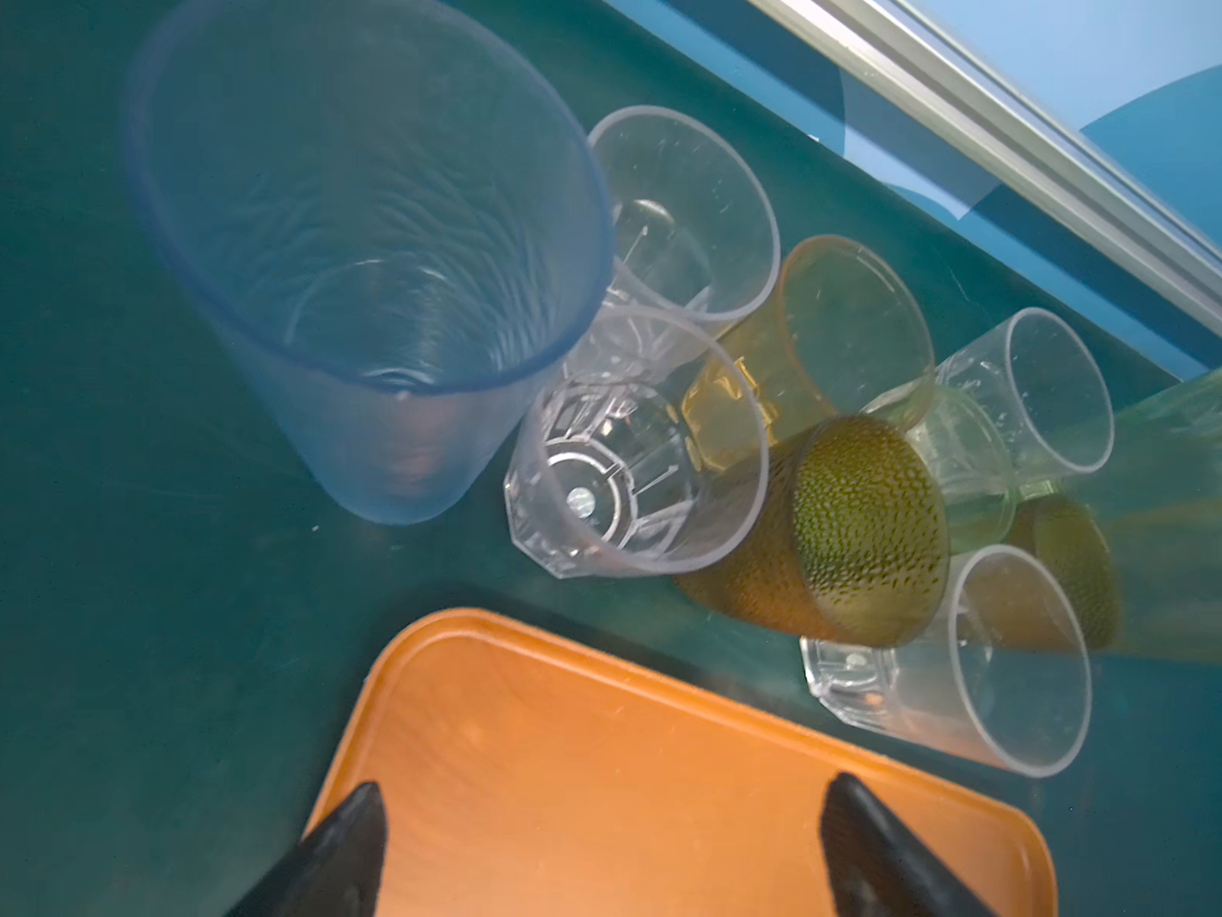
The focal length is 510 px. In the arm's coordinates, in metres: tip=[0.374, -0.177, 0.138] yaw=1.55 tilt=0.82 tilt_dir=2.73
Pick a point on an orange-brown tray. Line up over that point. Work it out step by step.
Orange-brown tray: pixel (586, 788)
Where the gripper would land: (482, 728)
Error right in the image ~ 0.043 m
Error up in the image ~ -0.023 m
Image right, in the arm's axes = (cos(yaw), sin(yaw)) = (cos(1.55), sin(1.55)) = (0.021, 1.000)
Image up, in the arm's axes = (-sin(yaw), cos(yaw)) = (-1.000, 0.021)
Move = error right * image right + error up * image up = 0.043 * (0.021, 1.000) + (-0.023) * (-1.000, 0.021) = (0.024, 0.043) m
Goal = tip + move = (0.374, -0.177) + (0.024, 0.043) = (0.398, -0.134) m
Distance to move = sqrt(0.024**2 + 0.043**2) = 0.049 m
Already lined up (within 0.02 m)? 0.049 >= 0.02, so no
